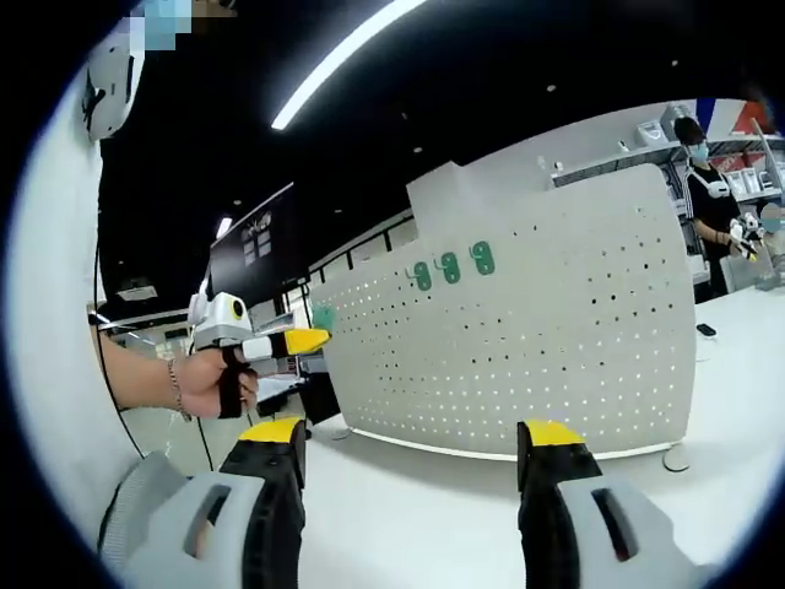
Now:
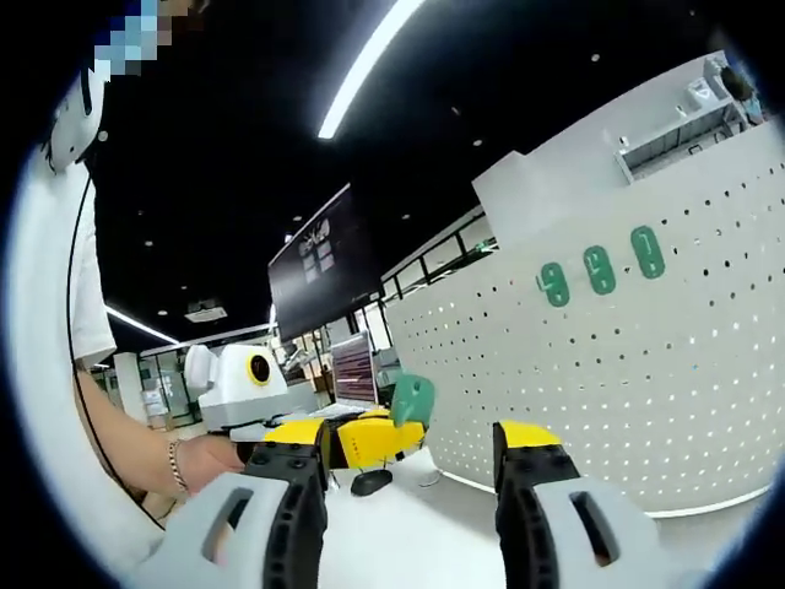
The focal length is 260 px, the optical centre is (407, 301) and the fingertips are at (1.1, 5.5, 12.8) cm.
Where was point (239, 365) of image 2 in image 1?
[227, 304]
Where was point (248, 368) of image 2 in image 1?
[232, 307]
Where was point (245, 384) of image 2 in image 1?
[230, 317]
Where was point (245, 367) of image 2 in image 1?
[230, 306]
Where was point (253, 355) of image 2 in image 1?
[234, 300]
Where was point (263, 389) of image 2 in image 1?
[238, 322]
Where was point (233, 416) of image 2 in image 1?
[222, 332]
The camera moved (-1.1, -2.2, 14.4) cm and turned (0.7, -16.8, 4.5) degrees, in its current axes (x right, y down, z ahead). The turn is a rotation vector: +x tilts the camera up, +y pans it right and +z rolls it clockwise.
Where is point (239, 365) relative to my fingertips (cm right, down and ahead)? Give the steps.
Match in image 1: (227, 304)
Lens distortion: too large to triangulate
Depth by eye: about 15.2 cm
Right of the camera: about -11.8 cm
Down from the camera: about 4.5 cm
From the fingertips = (right, down, depth) - fingertips = (-11.8, 4.5, 15.2) - (1.1, 5.5, 12.8) = (-12.9, -1.0, 2.4) cm
Would the fingertips close on that exact spot? no
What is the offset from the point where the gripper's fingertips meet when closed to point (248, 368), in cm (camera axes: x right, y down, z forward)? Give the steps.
Match in image 1: (232, 307)
Lens distortion: too large to triangulate
Depth by eye: about 15.7 cm
Right of the camera: about -11.4 cm
Down from the camera: about 4.8 cm
From the fingertips = (right, down, depth) - fingertips = (-11.4, 4.8, 15.7) - (1.1, 5.5, 12.8) = (-12.5, -0.7, 2.9) cm
Would the fingertips close on that exact spot? no
